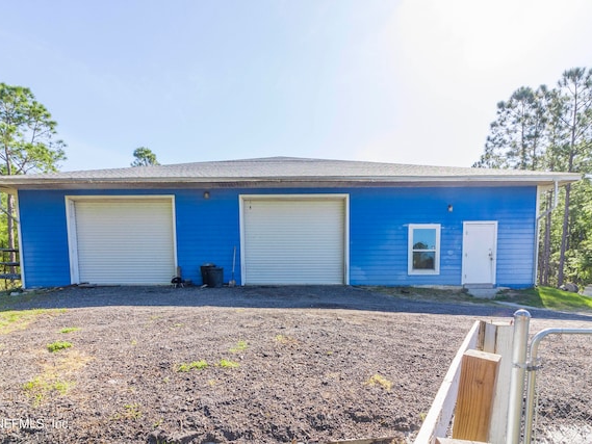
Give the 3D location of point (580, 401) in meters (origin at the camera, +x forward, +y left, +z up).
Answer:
(2.19, -2.35, -1.50)

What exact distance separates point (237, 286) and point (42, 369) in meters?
4.65

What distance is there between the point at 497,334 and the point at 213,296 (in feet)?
17.1

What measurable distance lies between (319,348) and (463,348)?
1.80 m

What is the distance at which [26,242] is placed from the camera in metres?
6.60

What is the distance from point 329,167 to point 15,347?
7.83 meters

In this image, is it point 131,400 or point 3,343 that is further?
point 3,343

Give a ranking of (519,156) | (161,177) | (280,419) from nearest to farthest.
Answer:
(280,419), (161,177), (519,156)

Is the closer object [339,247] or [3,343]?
[3,343]

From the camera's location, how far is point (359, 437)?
174 cm

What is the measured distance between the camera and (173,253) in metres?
7.06

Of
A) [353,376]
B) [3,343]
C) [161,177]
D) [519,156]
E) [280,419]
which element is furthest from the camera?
[519,156]

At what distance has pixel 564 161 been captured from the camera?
15453 millimetres

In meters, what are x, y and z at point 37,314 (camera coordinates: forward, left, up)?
(4.23, 4.56, -1.63)

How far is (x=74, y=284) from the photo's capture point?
22.3 ft

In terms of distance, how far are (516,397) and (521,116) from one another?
21779mm

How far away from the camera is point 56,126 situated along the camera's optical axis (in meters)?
13.9

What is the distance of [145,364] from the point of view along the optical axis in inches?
101

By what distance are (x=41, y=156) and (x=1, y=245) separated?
5096mm

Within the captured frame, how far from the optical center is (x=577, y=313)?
5513 mm

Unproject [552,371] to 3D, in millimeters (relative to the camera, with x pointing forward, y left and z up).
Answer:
(2641, -2581, -1512)

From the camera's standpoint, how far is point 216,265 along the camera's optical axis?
23.2 feet

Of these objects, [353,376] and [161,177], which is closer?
[353,376]
